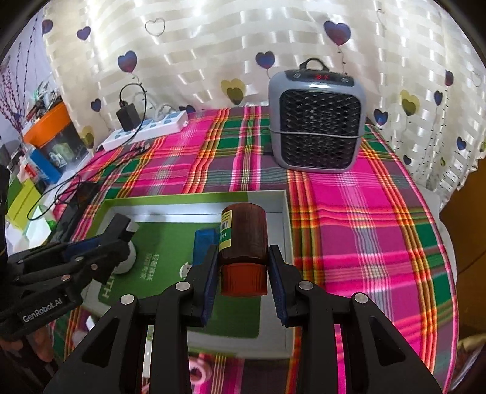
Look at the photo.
Taking the top-left corner as the origin, which would have the minimum y pixel coordinate, the brown bottle near [246, 233] or the grey fan heater? The grey fan heater
Would the grey fan heater be in the half of this photo touching the neighbouring image if the neighbour went on the left? No
To stretch a string straight from the camera to one object, which needs the longer string, the grey fan heater or the brown bottle near [246, 233]? The grey fan heater
If a scanner read this picture from top to bottom, which of the grey fan heater or the brown bottle near [246, 233] would get scanned last? The brown bottle
Suppose the grey fan heater and the brown bottle near [246, 233] traded spots. Would the grey fan heater then be farther from the camera than the brown bottle near [246, 233]? No
